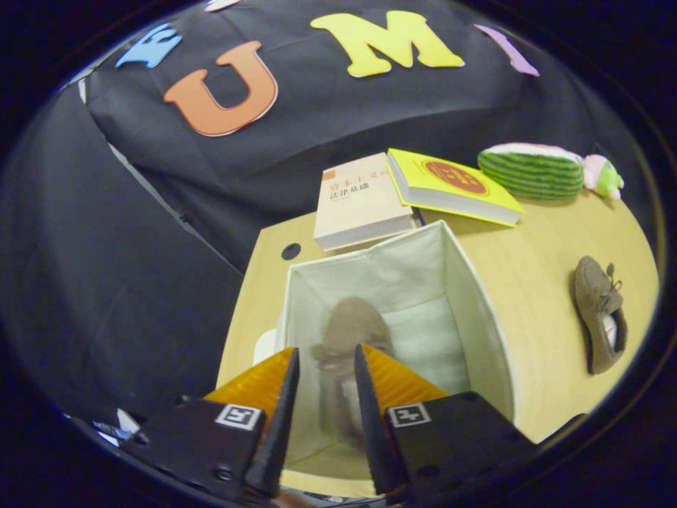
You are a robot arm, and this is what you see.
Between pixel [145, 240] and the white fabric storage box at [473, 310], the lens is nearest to the white fabric storage box at [473, 310].
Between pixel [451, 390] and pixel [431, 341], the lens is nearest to pixel [451, 390].
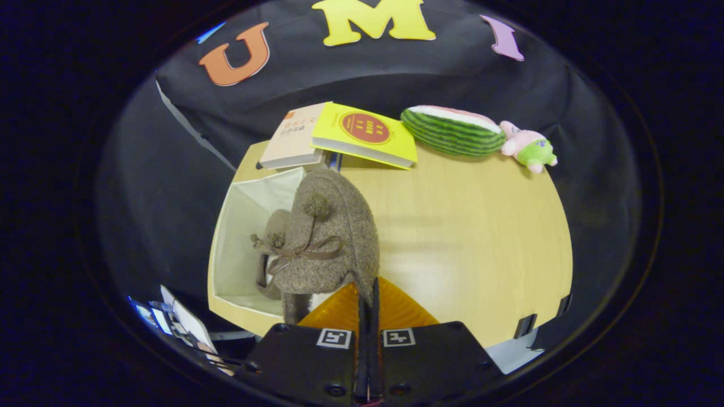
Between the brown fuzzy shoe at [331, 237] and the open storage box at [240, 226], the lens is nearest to the brown fuzzy shoe.
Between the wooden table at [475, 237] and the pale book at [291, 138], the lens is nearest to the wooden table.
